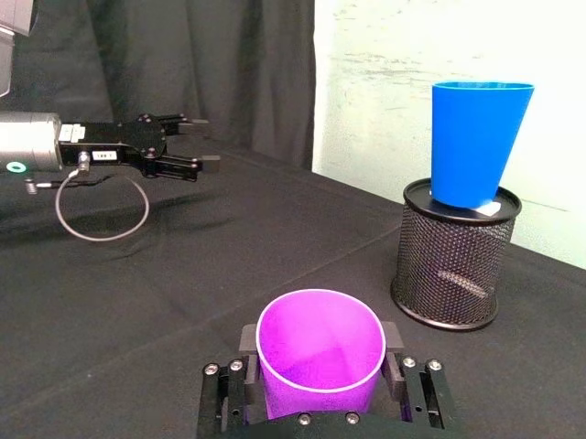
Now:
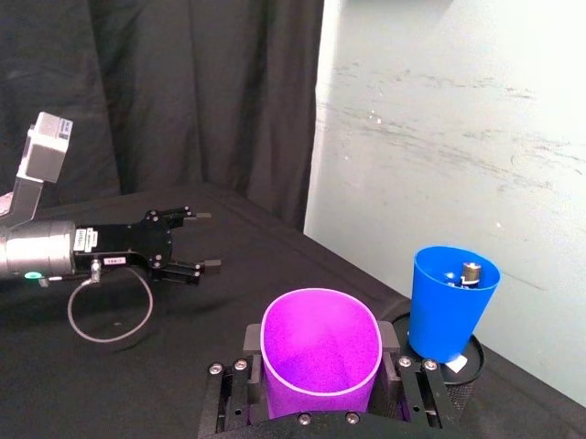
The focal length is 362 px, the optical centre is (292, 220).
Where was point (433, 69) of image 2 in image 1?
out of view
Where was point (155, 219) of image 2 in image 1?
[147, 120]
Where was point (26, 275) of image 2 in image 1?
[8, 166]
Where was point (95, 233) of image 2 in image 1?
[83, 128]
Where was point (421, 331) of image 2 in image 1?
[446, 169]
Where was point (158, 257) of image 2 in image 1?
[151, 149]
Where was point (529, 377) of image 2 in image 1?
[567, 264]
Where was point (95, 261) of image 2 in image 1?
[83, 153]
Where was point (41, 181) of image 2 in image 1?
[12, 33]
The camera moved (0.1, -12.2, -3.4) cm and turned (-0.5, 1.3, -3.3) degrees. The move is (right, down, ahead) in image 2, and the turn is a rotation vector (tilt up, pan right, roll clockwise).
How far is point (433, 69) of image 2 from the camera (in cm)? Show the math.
Same point in image 1: out of view, so can't triangulate
Depth ≈ 72.4 cm
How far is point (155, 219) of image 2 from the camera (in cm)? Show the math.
Same point in image 1: (147, 120)
Lens distortion: small
With the camera's turn undone = (147, 120) rotated by (0.5, -1.3, 3.3) degrees = (143, 107)
Shift in y = 107 − 219 = -112 px
Pixels from centre = 107 − 220 = -113 px
Depth = (focal length × move down − pixels from centre × move ahead) ÷ shift = (362 × (-12.2) − (-113) × (-3.4)) ÷ (-112) = (-4416.4 − 384.2) ÷ (-112) = -4800.6 ÷ (-112) = 42.9 cm
